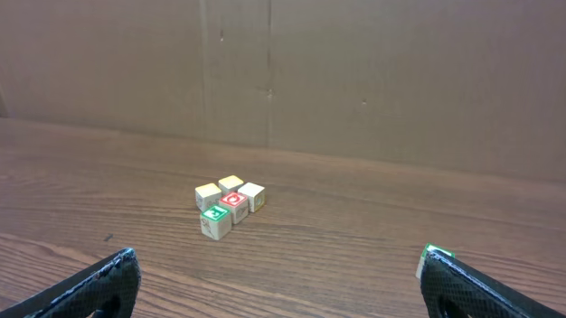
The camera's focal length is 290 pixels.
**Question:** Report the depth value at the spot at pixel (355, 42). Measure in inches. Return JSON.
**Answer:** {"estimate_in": 21.1}

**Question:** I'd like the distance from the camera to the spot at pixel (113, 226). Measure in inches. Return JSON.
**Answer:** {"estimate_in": 15.5}

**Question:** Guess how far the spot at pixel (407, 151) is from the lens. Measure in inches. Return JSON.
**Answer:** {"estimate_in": 23.3}

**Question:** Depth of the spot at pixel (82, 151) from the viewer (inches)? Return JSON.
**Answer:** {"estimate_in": 24.1}

